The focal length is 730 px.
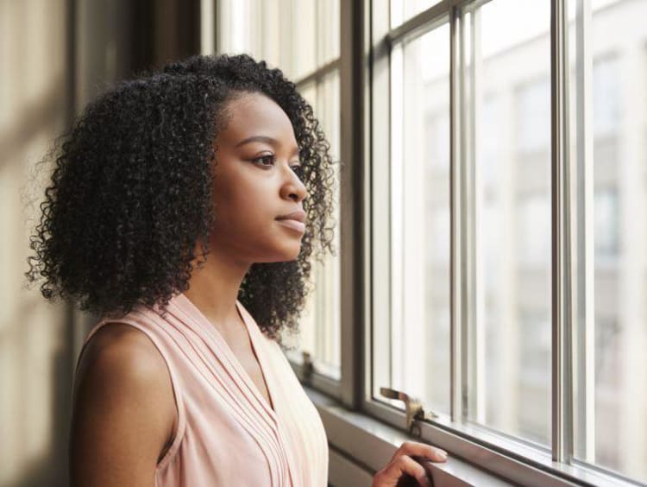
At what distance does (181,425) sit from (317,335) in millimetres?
1184

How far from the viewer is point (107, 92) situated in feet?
3.55

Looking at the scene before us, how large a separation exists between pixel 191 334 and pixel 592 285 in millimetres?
603

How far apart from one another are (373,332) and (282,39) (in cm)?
101

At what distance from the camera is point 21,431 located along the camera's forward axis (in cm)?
270

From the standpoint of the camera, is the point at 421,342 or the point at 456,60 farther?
the point at 421,342

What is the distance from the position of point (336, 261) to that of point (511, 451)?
848mm

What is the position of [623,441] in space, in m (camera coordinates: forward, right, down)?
(32.31, 13.33, 8.81)

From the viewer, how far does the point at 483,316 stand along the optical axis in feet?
4.66

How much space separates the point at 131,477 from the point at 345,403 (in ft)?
2.78

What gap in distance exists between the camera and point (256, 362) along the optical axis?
3.63ft

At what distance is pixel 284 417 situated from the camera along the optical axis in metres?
1.04

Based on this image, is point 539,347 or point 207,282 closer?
point 207,282

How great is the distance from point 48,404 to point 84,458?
2044mm

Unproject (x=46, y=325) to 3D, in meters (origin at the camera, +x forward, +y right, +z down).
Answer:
(2.73, -1.04, 0.31)

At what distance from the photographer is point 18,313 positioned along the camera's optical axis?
268 centimetres

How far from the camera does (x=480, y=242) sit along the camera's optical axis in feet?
4.65

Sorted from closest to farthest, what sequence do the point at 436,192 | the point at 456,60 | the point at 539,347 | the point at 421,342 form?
the point at 456,60, the point at 421,342, the point at 436,192, the point at 539,347

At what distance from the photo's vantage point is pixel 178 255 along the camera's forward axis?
3.31ft

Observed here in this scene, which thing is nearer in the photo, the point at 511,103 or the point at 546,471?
the point at 546,471

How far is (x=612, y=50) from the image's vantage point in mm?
28656

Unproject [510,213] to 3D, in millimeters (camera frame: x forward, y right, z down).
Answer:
(30844, 7930, -1264)

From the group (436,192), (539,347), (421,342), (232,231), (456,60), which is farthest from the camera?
(539,347)
